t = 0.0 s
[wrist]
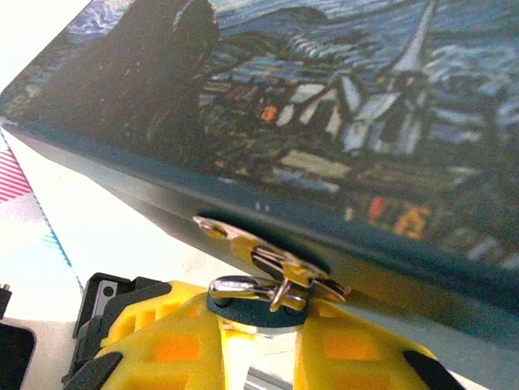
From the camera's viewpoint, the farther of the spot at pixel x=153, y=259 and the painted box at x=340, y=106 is the spot at pixel x=153, y=259.
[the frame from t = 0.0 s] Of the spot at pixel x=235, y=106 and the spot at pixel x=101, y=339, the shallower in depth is the spot at pixel x=235, y=106.
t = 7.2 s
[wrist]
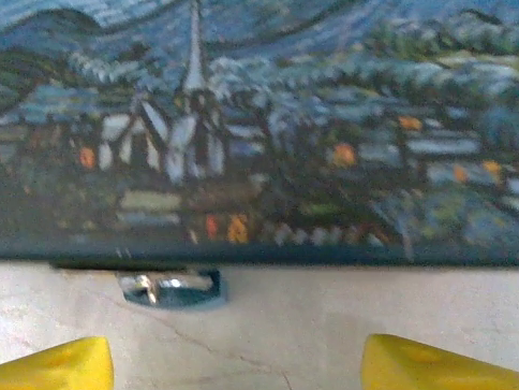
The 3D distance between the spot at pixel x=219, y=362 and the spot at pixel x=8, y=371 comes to sixty-four millimetres.
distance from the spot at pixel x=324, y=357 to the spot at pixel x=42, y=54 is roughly one hundred five millimetres
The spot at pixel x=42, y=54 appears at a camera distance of sixty millimetres.
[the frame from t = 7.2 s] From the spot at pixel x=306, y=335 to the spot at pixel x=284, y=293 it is thirteen millimetres.
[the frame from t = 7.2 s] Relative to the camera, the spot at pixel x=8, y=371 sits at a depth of seventy millimetres.
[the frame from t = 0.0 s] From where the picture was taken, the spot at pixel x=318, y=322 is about seventy-four millimetres away.
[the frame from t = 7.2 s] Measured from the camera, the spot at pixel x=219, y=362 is one hundred twenty-two millimetres away.
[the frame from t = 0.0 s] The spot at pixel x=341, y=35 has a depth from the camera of sixty-five millimetres.
